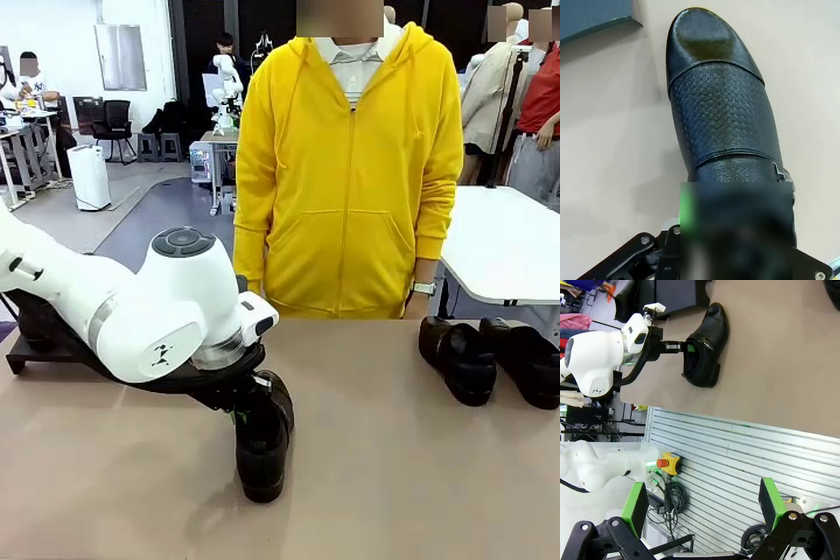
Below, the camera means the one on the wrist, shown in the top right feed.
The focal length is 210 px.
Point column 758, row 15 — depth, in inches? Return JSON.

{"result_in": 7.9}

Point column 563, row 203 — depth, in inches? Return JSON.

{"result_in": 7.9}

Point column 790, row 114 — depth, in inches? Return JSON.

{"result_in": 8.4}

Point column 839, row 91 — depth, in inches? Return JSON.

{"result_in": 8.6}

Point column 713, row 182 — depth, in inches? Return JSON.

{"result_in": 4.6}

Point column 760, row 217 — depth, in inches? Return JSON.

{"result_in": 4.1}

